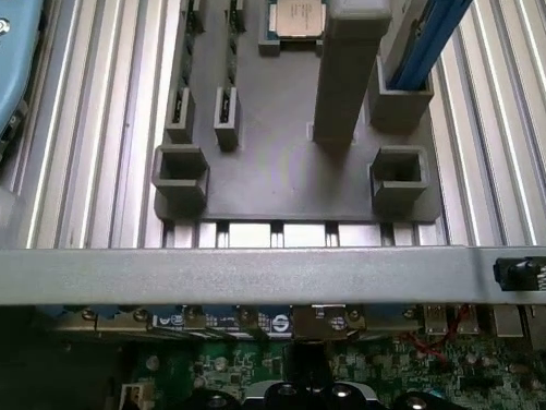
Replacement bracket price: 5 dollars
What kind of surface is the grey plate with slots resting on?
A ridged metal surface
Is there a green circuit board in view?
Yes, there is a green circuit board in view.
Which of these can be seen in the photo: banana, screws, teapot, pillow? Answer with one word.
Screws
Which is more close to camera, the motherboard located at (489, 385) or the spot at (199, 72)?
The closer one is the motherboard located at (489, 385).
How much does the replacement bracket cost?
The replacement bracket costs 5 dollars.
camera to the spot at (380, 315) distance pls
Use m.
About 0.160 meters from the camera.
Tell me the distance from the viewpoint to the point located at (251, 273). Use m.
About 0.127 meters.
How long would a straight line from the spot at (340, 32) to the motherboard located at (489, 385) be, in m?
Around 0.216 meters.
